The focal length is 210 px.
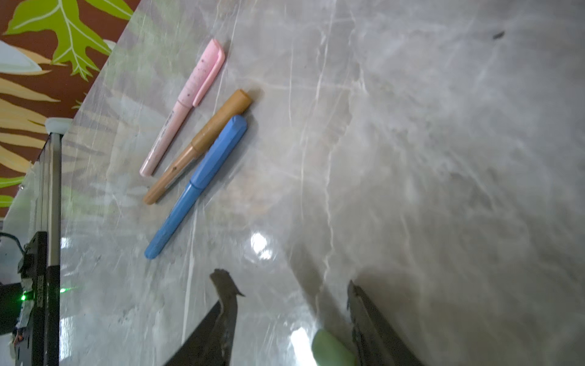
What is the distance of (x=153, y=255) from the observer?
0.572ft

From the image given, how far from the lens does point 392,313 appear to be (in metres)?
0.090

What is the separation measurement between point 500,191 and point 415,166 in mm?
30

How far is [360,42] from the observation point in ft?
0.386

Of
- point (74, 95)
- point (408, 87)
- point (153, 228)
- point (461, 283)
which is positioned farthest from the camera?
point (74, 95)

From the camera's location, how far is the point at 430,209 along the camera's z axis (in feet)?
0.294

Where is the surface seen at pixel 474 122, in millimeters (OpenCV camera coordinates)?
(77, -23, 87)

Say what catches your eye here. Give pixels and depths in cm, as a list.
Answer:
- light green cap (332, 348): 9.7 cm
- pink pen (183, 107): 18.4 cm
- brown pen (200, 145): 16.1 cm
- blue pen (196, 187): 15.5 cm
- bench (443, 159): 9.0 cm

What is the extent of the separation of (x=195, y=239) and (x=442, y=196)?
16.2 cm

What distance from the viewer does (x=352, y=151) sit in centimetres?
11.0

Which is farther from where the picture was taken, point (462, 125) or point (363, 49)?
point (363, 49)

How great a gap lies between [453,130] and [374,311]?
3.08 inches

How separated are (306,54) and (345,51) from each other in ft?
0.087

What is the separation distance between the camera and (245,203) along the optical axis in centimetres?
14.1

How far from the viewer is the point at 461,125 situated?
0.089m

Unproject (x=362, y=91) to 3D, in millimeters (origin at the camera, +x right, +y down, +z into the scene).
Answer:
(39, -46, 113)

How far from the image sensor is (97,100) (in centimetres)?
32.3

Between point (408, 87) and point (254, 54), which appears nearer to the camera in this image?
point (408, 87)
